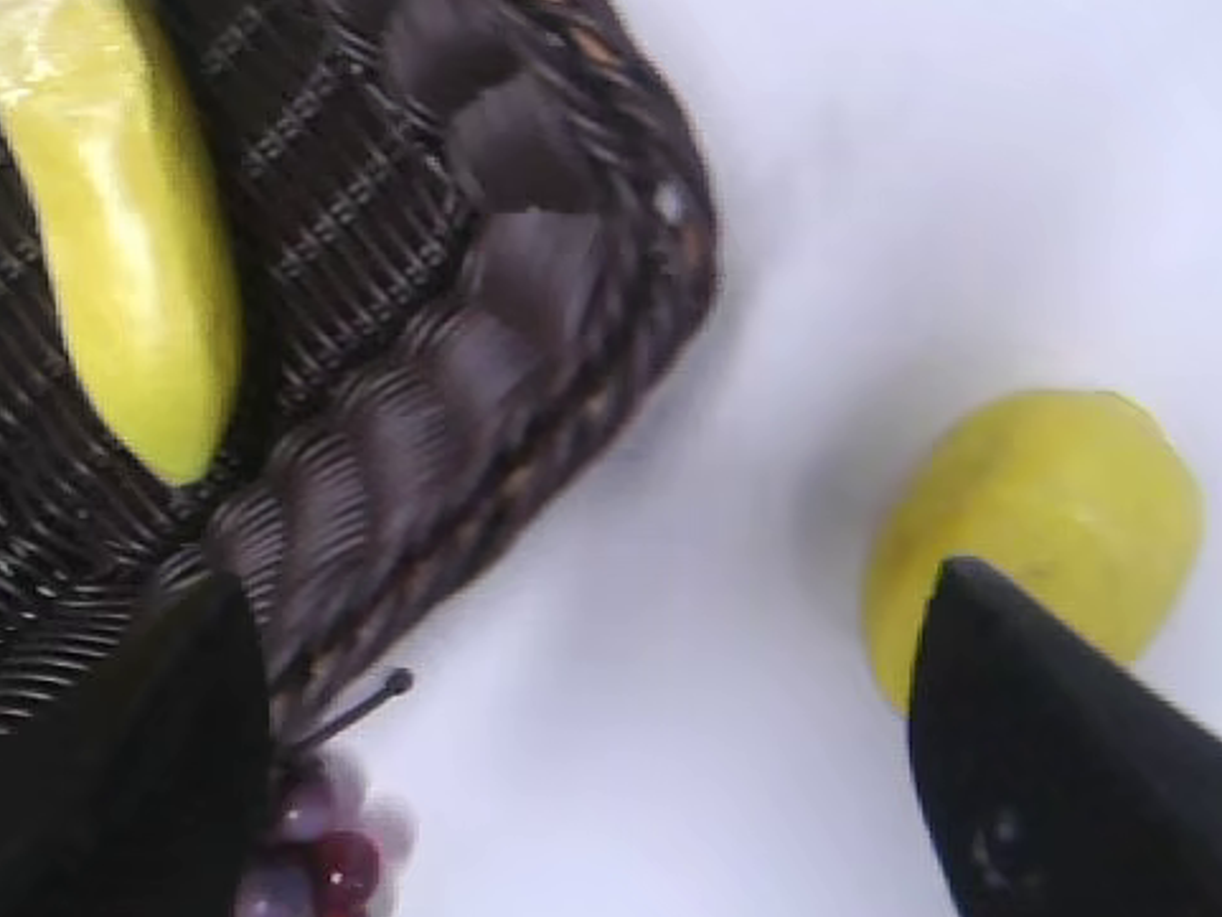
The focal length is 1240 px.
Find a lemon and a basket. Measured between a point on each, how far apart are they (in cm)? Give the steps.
Lemon: at (1042, 514), depth ≈ 24.4 cm
Basket: at (481, 229), depth ≈ 25.8 cm
Gap in the image plane ≈ 12.5 cm
Depth gap = 25.8 − 24.4 = 1.4 cm
Straight-line distance = √(gap in the image plane² + depth gap²) = √(12.5² + 1.4²) = 12.6 cm
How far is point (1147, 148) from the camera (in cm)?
28.5
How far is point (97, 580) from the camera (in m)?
0.29
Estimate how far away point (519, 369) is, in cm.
21.5
